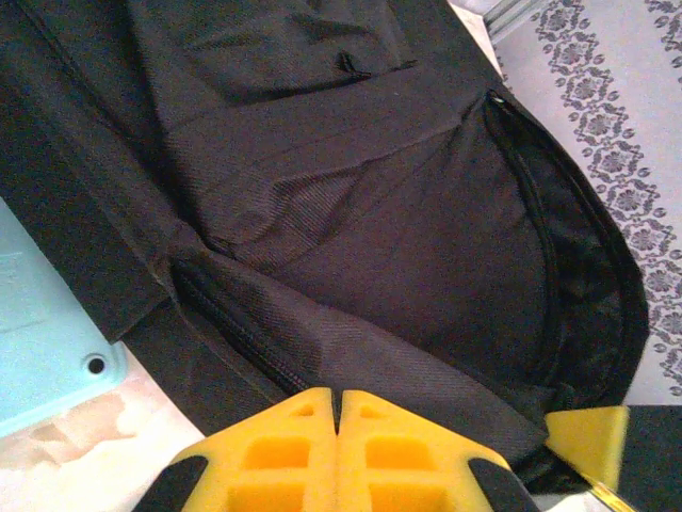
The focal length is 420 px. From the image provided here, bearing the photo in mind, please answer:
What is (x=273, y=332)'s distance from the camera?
5.01 inches

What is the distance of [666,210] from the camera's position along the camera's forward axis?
21.99 inches

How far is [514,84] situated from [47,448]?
774mm

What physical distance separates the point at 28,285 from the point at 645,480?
278mm

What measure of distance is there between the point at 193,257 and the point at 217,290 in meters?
0.012

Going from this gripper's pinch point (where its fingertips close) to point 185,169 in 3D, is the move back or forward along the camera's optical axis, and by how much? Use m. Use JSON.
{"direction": "forward", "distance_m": 0.051}

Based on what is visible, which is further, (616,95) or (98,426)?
(616,95)

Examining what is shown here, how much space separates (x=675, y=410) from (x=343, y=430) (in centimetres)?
17.2

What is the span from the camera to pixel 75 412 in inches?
8.10

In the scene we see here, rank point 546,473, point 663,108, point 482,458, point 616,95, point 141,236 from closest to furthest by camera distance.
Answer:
1. point 482,458
2. point 141,236
3. point 546,473
4. point 663,108
5. point 616,95

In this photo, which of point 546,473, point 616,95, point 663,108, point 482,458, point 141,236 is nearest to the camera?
point 482,458

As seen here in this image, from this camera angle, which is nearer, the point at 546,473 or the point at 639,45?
the point at 546,473

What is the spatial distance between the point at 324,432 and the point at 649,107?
0.695m

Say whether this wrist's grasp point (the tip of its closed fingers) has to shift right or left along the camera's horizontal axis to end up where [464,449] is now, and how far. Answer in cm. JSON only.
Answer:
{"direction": "right", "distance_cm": 2.0}

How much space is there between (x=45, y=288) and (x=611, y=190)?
0.690m

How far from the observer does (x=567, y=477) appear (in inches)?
7.56

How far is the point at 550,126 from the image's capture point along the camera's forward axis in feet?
2.183

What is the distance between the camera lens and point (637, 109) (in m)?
0.574

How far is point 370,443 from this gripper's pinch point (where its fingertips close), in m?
0.024

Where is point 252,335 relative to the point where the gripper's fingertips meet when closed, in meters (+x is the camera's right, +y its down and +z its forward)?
(-0.026, -0.011, 0.033)

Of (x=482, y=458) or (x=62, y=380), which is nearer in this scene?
(x=482, y=458)

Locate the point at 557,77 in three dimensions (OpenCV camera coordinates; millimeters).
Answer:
(350, -285, 649)

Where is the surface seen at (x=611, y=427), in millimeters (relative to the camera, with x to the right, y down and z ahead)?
(118, 71, 176)

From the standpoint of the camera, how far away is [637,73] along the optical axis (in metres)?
0.570

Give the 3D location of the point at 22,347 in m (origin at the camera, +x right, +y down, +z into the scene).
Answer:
(-0.140, 0.040, 0.187)

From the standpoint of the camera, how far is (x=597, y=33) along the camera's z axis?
1.974ft

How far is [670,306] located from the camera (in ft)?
1.851
